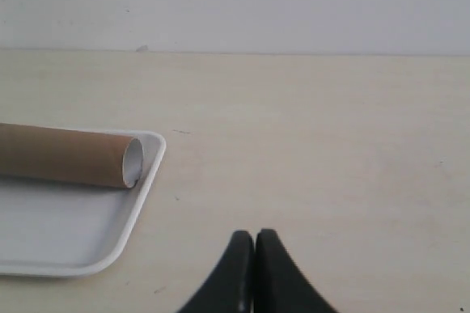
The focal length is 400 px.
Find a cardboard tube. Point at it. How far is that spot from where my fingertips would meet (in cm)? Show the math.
Where the fingertips would meet: at (255, 258), depth ~ 12.0 cm
Cardboard tube: at (94, 158), depth ~ 36.9 cm
Ahead = object depth - fingertip depth = 36.9 - 12.0 = 24.9 cm
Right of the fingertips ~ -15.0 cm
Down from the fingertips ~ -2.6 cm
Straight-line distance = sqrt(ahead**2 + right**2 + down**2) = sqrt(24.9**2 + (-15.0)**2 + (-2.6)**2) = 29.2 cm
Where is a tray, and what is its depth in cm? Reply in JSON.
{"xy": [63, 230], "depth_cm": 35.3}
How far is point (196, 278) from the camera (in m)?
0.312
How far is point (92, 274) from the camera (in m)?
0.317
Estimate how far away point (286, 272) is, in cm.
9.1
